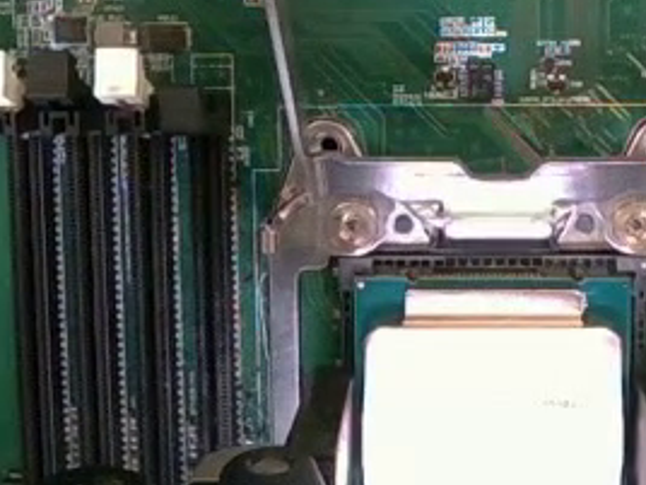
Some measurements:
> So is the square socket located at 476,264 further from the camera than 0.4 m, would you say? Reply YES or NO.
NO
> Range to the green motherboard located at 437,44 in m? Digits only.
0.156
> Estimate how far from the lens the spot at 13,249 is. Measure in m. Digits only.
0.167
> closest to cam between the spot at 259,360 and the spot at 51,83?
spot at 51,83
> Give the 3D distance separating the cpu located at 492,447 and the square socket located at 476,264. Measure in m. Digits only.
0.029
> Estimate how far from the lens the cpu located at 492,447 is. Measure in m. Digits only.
0.153
